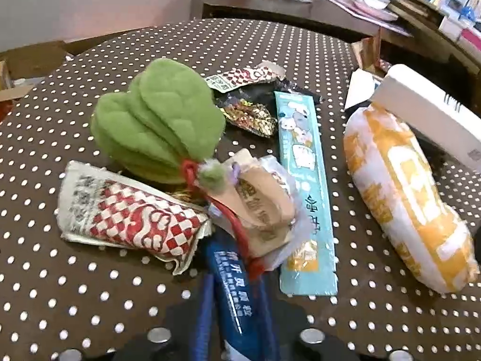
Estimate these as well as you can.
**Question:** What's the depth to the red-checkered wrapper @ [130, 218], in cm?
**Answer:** The depth is 12.8cm.

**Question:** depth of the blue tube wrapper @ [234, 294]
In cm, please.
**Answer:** The camera is 11.5cm from the blue tube wrapper @ [234, 294].

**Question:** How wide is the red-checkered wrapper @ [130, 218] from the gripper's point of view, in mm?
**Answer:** Maybe 32mm.

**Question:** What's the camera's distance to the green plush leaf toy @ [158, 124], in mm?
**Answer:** Maybe 128mm.

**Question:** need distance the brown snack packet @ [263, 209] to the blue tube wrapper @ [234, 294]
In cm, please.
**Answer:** That's roughly 4.1cm.

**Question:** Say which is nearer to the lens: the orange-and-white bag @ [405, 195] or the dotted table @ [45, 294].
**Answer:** The dotted table is closer to the camera.

